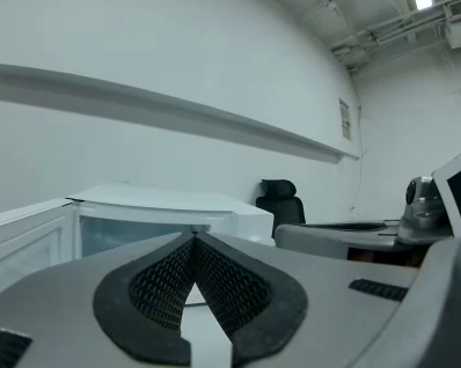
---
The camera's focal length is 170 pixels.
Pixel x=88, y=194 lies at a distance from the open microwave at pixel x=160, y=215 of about 0.17 meters.
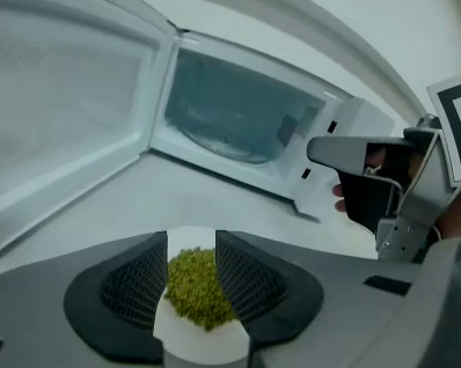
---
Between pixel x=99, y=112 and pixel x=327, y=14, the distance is 1.09 meters.
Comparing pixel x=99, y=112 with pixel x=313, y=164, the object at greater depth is pixel x=313, y=164.
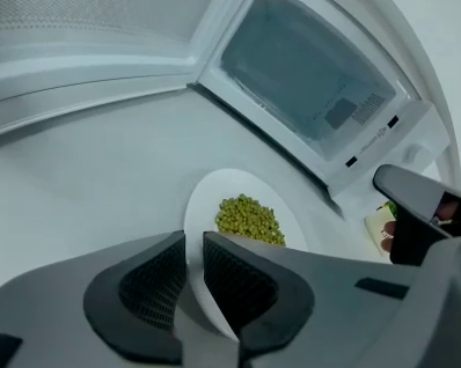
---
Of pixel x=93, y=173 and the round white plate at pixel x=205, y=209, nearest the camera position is pixel x=93, y=173.
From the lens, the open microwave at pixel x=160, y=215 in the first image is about 0.34 meters away.
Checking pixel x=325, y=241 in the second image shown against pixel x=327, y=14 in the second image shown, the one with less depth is pixel x=325, y=241 in the second image shown.
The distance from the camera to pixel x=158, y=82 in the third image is 0.18 meters.
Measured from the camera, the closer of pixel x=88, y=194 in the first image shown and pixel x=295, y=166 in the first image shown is pixel x=88, y=194 in the first image shown.
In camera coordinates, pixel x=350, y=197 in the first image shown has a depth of 2.69 meters.
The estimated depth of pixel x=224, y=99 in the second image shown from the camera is 0.51 meters.
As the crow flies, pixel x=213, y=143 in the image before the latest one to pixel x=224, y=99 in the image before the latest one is 0.21 meters.
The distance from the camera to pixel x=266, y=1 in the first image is 1.22 meters.
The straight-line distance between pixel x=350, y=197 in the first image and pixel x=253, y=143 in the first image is 2.24 meters.
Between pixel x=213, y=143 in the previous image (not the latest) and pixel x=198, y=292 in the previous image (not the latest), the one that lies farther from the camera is pixel x=213, y=143 in the previous image (not the latest).
